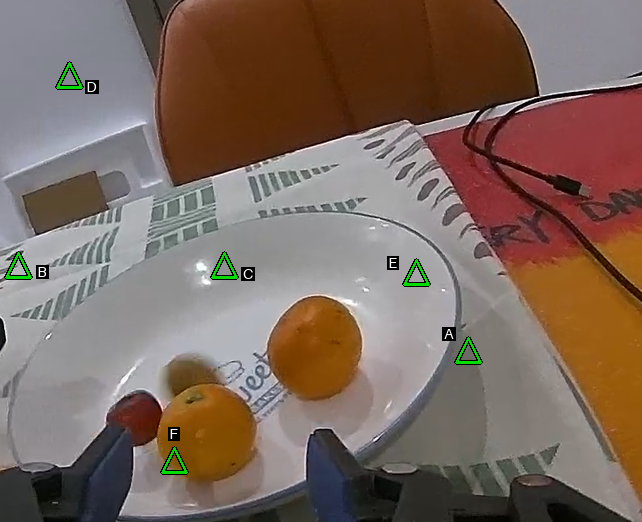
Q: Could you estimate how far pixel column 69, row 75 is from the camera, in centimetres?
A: 159.0 centimetres
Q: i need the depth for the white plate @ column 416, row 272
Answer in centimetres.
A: 28.0 centimetres
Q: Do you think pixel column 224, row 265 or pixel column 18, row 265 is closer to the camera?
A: Pixel column 224, row 265
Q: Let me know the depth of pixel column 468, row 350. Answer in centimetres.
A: 26.2 centimetres
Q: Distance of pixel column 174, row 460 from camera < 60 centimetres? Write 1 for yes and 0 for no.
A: 1
